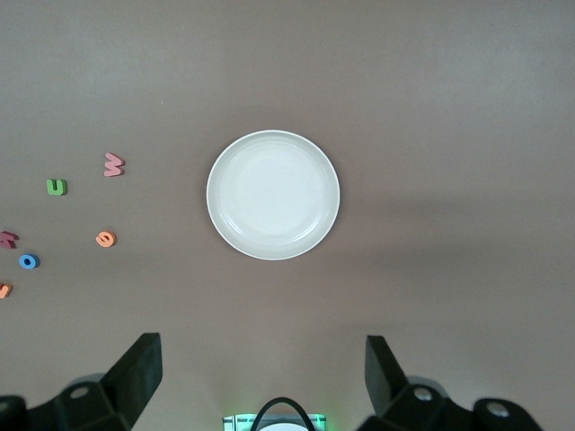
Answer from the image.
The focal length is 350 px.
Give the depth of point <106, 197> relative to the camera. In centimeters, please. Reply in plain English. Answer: 53.7 cm, roughly.
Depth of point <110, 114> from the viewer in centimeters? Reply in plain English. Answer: That's 50.5 cm.
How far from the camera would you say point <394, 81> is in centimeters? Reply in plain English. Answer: Close to 50.2 cm.
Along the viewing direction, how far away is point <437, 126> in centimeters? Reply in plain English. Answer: Point <437, 126> sits about 52.0 cm away.
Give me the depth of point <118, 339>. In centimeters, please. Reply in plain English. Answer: 60.6 cm, roughly.
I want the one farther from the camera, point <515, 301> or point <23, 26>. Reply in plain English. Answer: The more distant is point <515, 301>.
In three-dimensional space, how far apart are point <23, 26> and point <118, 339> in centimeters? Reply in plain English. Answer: Estimated: 49.9 cm.
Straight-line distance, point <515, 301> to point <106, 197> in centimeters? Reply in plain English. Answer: My estimate is 70.4 cm.
